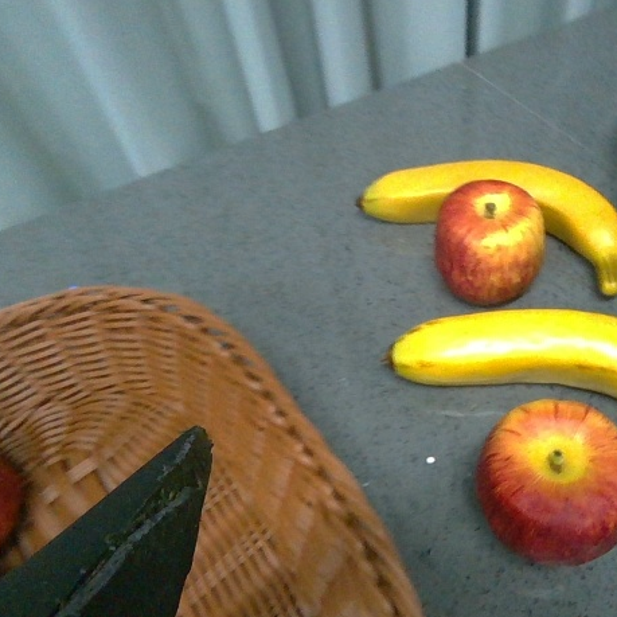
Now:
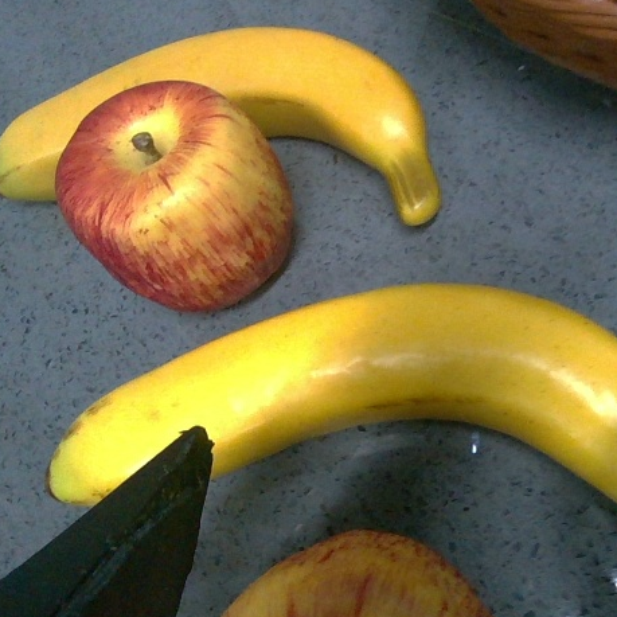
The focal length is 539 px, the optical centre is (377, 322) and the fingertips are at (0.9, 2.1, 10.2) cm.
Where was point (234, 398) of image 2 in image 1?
[506, 339]
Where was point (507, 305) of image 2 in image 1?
out of view
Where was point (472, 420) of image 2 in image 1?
out of view
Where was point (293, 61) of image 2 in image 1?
[560, 189]
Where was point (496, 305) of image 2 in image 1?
out of view
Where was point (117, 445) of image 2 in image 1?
[442, 342]
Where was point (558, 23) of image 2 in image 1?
out of view
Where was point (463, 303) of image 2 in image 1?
out of view
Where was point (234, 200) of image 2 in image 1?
[530, 247]
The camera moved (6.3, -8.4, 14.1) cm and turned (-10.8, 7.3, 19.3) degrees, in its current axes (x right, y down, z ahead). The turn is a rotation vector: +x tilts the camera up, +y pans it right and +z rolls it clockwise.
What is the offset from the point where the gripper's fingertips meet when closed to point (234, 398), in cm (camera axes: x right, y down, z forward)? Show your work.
Match in image 1: (506, 339)
Lens distortion: small
With the camera's turn undone = (506, 339) rotated by (10.8, -7.3, -19.3) degrees = (419, 207)
Disparity in y = 207 - 398 = -191 px
Pixels from centre = 207 - 322 = -115 px
Depth = (focal length · move down - pixels from centre · move ahead) / disparity = (539 · (-8.4) - (-115) · 14.1) / (-191) = (-4527.6 - (-1621.5)) / (-191) = -2906.1 / (-191) = 15.2 cm
Right of the camera = (x - centre x) · depth / focal length = (234 - 377) · 15.2 / 539 = -4.0 cm
Down from the camera = (y - centre y) · depth / focal length = (398 - 322) · 15.2 / 539 = 2.1 cm
From the fingertips = (right, down, depth) - fingertips = (-4.0, 2.1, 15.2) - (0.9, 2.1, 10.2) = (-4.9, 0.0, 5.0) cm
Between the fingers? no
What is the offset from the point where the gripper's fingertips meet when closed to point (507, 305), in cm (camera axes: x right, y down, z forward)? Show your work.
Match in image 1: out of view, so can't triangulate
Depth ≈ 14.7 cm
Right of the camera = (x - centre x) · depth / focal length = (507 - 377) · 14.7 / 539 = 3.5 cm
Down from the camera = (y - centre y) · depth / focal length = (305 - 322) · 14.7 / 539 = -0.5 cm
From the fingertips = (right, down, depth) - fingertips = (3.5, -0.5, 14.7) - (0.9, 2.1, 10.2) = (2.6, -2.6, 4.5) cm
Between the fingers? no
